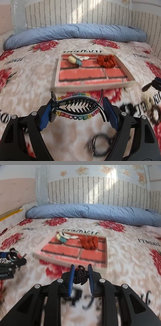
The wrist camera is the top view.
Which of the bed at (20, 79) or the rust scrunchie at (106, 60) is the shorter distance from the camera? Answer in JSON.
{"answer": "bed"}
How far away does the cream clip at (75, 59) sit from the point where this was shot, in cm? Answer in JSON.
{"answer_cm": 34.7}
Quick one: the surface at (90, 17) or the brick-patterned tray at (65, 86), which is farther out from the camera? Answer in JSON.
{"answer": "surface at (90, 17)"}
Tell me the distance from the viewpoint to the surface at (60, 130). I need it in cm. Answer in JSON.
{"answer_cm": 16.8}
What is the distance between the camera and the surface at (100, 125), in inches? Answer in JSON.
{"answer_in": 7.2}
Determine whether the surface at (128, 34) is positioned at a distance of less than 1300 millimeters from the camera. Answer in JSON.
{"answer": true}
